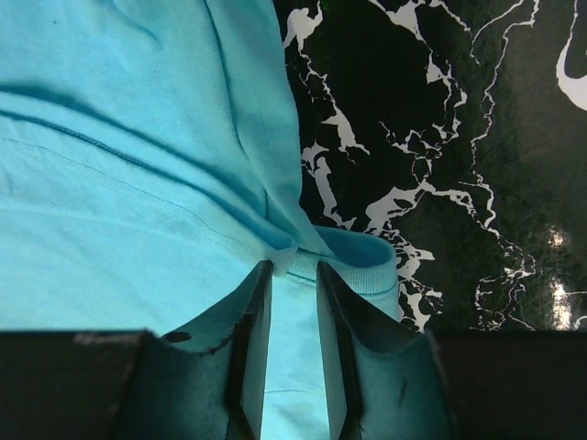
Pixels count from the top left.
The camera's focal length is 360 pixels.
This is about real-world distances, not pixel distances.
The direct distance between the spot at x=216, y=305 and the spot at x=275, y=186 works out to 5.9 cm.
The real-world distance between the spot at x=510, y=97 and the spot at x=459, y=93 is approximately 1.7 cm.
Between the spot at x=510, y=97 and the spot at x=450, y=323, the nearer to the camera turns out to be the spot at x=510, y=97.
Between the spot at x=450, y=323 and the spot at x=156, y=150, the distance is 16.8 cm.
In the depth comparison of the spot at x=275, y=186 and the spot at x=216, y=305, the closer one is the spot at x=216, y=305.
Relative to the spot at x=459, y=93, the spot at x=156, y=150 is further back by 2.1 cm.
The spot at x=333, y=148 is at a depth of 14.3 cm.
